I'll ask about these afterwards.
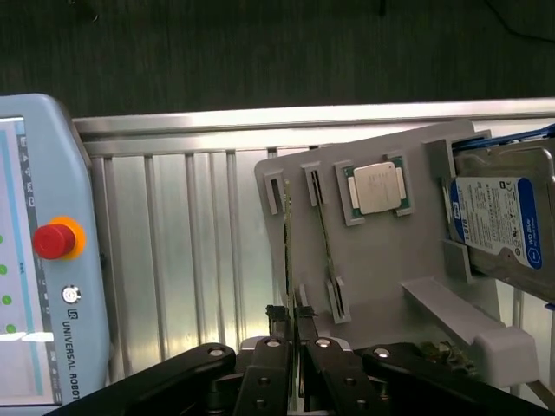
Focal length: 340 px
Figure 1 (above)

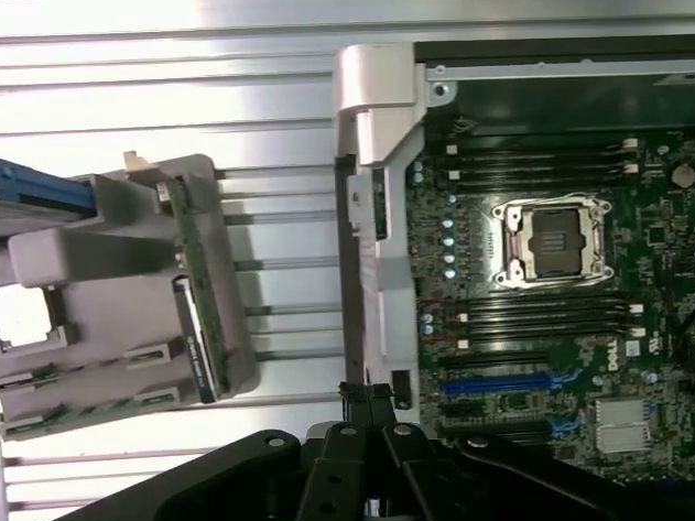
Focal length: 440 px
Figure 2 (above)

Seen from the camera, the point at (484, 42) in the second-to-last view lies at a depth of 1.135 m.
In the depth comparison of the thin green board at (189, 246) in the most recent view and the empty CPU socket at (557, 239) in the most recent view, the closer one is the thin green board.
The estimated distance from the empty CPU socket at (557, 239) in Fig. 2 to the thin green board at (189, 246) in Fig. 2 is 0.295 m.
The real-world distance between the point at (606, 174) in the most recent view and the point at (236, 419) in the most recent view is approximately 0.382 m.
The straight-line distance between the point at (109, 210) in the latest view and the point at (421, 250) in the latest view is 0.250 m.
